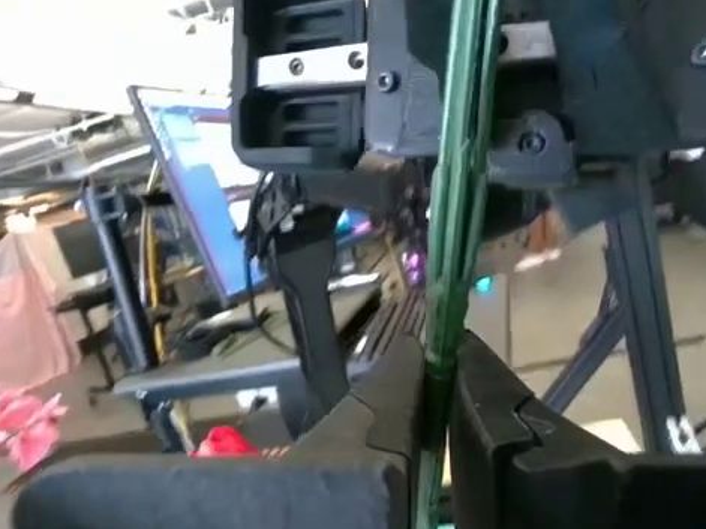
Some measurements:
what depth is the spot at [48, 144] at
5148 millimetres
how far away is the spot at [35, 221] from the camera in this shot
5130 millimetres
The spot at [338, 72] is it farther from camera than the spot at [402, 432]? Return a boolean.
true
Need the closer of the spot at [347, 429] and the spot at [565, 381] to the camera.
the spot at [347, 429]
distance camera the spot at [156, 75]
3954 millimetres
